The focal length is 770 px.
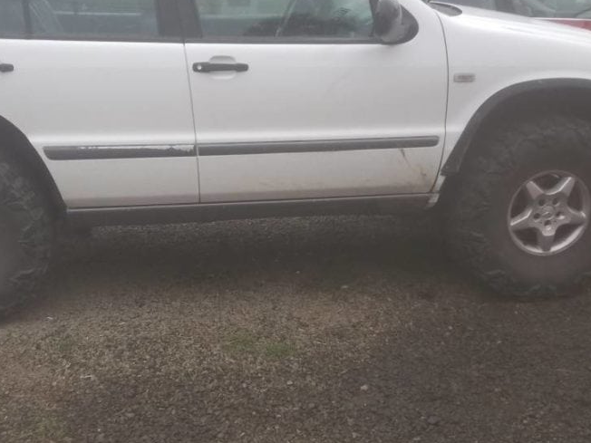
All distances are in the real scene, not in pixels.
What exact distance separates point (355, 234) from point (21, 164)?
2269mm

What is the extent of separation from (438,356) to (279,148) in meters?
1.20

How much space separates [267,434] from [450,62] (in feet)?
6.46

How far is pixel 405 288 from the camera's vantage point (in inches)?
164

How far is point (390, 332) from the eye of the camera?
12.0 feet

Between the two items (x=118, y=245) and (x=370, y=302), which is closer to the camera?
(x=370, y=302)

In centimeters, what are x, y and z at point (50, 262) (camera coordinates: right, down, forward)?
(-120, 20, 369)

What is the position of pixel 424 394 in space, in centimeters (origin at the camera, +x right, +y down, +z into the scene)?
(51, 69, 312)

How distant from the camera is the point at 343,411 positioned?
3002mm

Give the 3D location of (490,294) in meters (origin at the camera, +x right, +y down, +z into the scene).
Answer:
(1.01, 0.38, 4.09)

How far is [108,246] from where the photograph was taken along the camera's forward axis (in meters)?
4.83

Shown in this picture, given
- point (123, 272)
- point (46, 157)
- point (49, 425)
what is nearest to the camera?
point (49, 425)

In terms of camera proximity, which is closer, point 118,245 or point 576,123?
point 576,123

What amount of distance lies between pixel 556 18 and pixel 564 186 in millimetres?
3923

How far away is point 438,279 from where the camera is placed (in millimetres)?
4311

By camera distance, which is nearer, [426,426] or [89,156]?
[426,426]

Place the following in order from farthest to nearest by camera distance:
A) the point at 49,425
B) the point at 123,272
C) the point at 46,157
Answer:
the point at 123,272 → the point at 46,157 → the point at 49,425

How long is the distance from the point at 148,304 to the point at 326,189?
3.61ft

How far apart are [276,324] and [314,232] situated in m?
1.41

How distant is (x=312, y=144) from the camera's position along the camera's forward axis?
12.2 ft

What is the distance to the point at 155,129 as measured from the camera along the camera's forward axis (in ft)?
11.6

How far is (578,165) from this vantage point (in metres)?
3.90

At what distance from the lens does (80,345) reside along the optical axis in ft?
11.5
